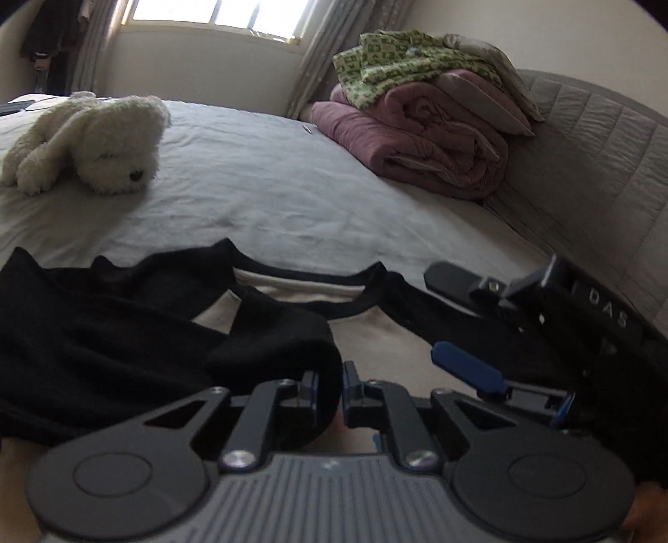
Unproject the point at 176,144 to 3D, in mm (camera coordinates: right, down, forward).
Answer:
(-292, -285, 494)

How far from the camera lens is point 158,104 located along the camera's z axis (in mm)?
292

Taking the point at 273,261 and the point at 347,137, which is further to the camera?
the point at 347,137

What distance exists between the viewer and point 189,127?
2.053ft

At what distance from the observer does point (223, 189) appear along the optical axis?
0.38 meters

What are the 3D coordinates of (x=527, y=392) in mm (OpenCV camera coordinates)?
(120, 60, 156)

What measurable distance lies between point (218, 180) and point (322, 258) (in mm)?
212

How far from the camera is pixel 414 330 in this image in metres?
0.26

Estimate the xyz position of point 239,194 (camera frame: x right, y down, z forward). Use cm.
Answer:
(-11.9, -13.1, 38.5)

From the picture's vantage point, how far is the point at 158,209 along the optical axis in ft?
0.97

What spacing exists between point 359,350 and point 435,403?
5.39 inches

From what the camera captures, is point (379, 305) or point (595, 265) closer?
point (379, 305)

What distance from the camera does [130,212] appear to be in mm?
275

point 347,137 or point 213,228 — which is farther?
point 347,137

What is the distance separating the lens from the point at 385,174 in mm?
765

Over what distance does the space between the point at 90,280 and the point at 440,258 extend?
0.42 meters

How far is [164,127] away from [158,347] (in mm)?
299

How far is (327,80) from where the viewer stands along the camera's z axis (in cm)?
182.8

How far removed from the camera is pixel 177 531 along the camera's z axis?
0.04m

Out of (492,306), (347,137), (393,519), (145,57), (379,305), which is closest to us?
(393,519)

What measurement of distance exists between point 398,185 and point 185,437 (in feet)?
2.51

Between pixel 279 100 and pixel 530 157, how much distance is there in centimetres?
179.6

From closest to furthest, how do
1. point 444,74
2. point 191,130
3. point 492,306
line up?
point 492,306 → point 191,130 → point 444,74
